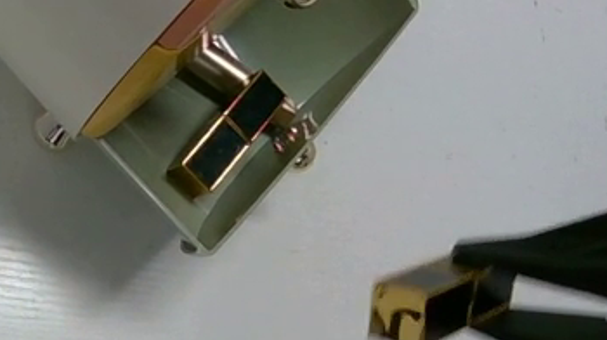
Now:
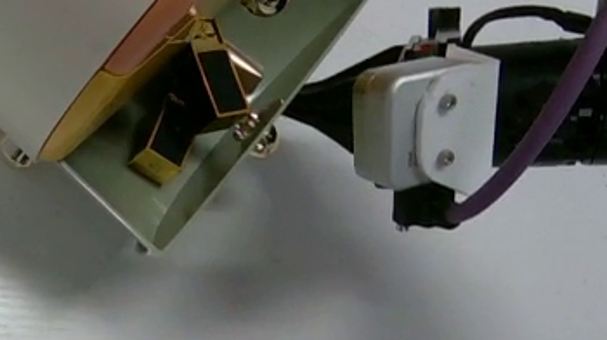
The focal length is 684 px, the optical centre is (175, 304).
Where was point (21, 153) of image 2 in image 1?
[60, 130]
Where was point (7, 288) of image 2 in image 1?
[37, 265]
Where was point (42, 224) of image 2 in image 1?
[71, 205]
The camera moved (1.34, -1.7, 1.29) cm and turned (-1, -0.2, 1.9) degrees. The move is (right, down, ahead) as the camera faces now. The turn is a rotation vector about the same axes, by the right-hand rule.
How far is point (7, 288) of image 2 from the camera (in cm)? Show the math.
In image 1: (37, 265)
Lens distortion: small
With the camera's turn undone = (37, 265) rotated by (1, 0.2, -1.9) degrees = (38, 258)
Parallax in x = 38 - 7 = 31 px
Pixels from centre = 38 - 175 = -137 px
Depth = (focal length × move right - pixels from centre × move ahead) / parallax = (684 × 1.34 - (-137) × 1.29) / 31 = (916.56 - (-176.73)) / 31 = 1093.29 / 31 = 35.3 cm
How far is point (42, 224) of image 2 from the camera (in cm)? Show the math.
In image 1: (71, 205)
Lens distortion: small
With the camera's turn undone = (71, 205) rotated by (1, 0.2, -1.9) degrees = (70, 196)
Parallax in x = 70 - 42 = 28 px
Pixels from centre = 70 - 175 = -105 px
Depth = (focal length × move right - pixels from centre × move ahead) / parallax = (684 × 1.34 - (-105) × 1.29) / 28 = (916.56 - (-135.45)) / 28 = 1052.01 / 28 = 37.6 cm
